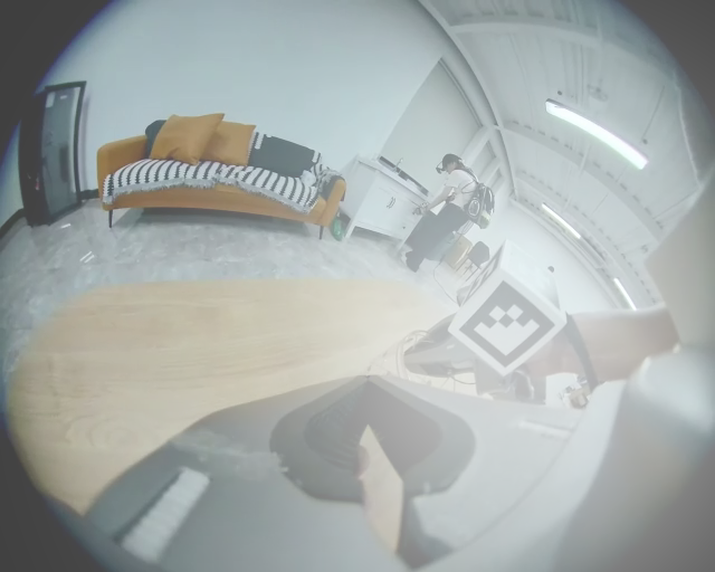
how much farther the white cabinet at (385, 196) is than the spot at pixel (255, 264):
0.70 m
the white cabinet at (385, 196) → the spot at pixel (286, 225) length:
1.02 m
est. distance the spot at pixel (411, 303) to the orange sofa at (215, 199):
1.22 m
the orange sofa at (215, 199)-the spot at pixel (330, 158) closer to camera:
the orange sofa at (215, 199)
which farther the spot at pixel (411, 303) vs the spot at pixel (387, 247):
the spot at pixel (387, 247)
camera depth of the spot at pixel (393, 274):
1.66 m
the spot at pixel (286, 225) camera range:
1.38 m
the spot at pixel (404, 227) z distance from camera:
2.08 m
